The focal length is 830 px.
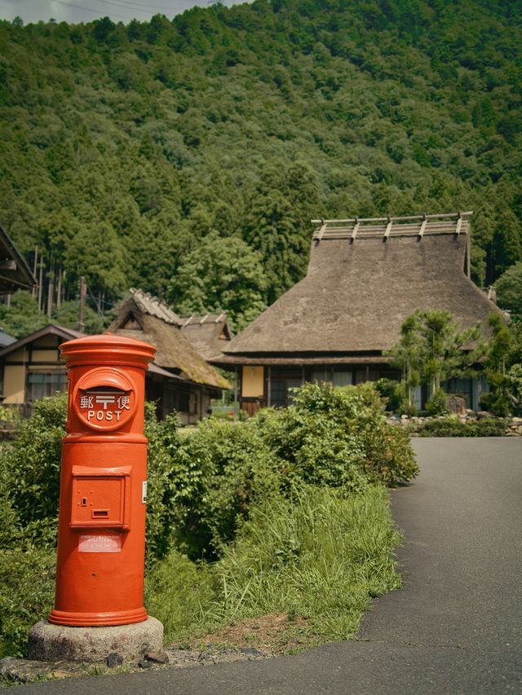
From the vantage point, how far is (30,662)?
230 inches

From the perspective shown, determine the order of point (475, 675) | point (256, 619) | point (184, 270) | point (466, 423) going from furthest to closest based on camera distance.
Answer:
point (184, 270)
point (466, 423)
point (256, 619)
point (475, 675)

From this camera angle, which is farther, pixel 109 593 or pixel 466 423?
pixel 466 423

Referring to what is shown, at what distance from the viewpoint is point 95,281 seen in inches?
3061

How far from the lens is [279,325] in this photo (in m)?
35.8

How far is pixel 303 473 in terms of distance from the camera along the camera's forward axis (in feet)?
37.2

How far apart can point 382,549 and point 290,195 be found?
6320 centimetres

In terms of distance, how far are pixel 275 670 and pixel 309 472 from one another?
6024 millimetres

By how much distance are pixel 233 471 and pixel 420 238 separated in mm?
29507

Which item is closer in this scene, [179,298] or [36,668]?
[36,668]

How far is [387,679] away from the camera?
5.14 m

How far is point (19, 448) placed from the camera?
35.6 feet

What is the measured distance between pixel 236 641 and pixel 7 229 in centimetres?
7821

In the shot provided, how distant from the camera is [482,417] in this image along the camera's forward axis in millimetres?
25797

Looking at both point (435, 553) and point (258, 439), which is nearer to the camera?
point (435, 553)

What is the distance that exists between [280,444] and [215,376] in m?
28.8

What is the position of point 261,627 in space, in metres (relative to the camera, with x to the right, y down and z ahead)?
(0.00, 2.20, 6.49)

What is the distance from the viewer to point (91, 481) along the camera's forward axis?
596 cm

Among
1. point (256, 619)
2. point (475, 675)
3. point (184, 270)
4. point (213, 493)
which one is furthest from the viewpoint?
point (184, 270)

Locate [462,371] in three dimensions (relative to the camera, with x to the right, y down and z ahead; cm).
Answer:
(711, 84, 2922)

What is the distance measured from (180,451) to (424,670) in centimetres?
632

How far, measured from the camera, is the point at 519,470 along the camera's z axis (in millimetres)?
15039

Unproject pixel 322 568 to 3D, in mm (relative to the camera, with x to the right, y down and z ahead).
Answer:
(576, 2066, 7727)
